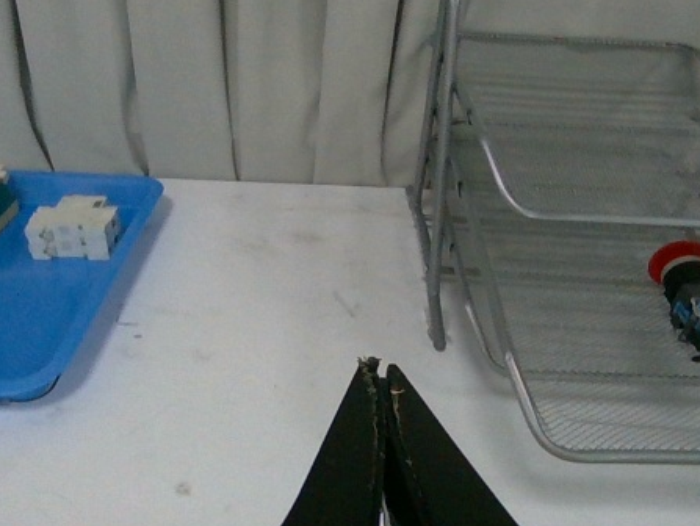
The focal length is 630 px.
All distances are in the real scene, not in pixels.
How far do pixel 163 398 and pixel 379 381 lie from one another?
387 mm

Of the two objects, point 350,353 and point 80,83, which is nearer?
point 350,353

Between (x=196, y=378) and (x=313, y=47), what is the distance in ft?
1.156

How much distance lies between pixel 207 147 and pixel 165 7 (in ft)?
0.521

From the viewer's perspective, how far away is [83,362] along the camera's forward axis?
0.470 meters

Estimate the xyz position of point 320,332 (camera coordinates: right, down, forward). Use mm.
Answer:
(-25, 57, 520)

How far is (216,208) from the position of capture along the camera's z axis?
2.224ft

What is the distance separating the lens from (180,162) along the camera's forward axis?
0.701m

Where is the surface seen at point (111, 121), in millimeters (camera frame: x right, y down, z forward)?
(-260, -155, 660)

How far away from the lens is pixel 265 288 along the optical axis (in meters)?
0.564

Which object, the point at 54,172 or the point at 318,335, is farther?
the point at 54,172

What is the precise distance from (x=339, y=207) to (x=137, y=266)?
0.232 meters

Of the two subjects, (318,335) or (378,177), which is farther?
(378,177)

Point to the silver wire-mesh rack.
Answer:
(447,160)

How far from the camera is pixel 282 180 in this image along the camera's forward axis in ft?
2.388

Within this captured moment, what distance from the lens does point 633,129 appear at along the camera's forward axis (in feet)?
2.260

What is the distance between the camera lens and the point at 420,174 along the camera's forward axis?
2.202ft

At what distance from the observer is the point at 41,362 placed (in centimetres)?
46.8
